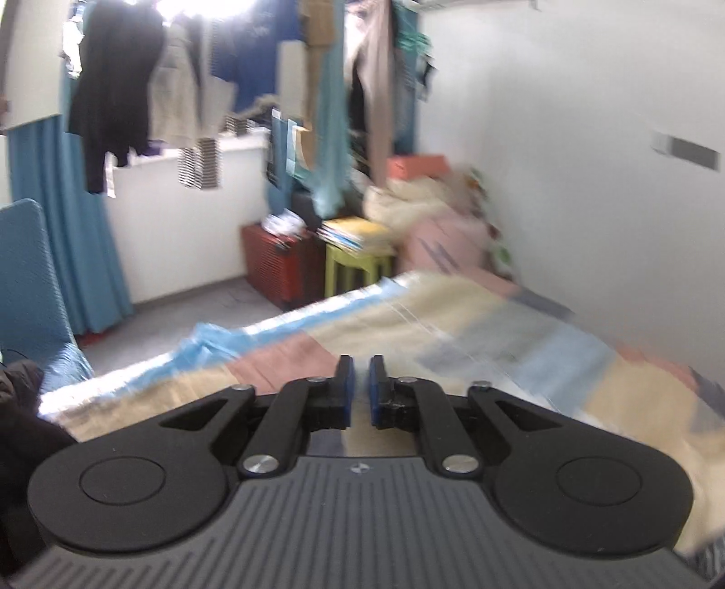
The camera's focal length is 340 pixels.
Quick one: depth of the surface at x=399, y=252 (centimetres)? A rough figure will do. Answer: 165 cm
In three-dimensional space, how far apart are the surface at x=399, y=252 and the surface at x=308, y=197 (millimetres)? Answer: 628 mm
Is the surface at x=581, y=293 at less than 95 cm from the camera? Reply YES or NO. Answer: NO
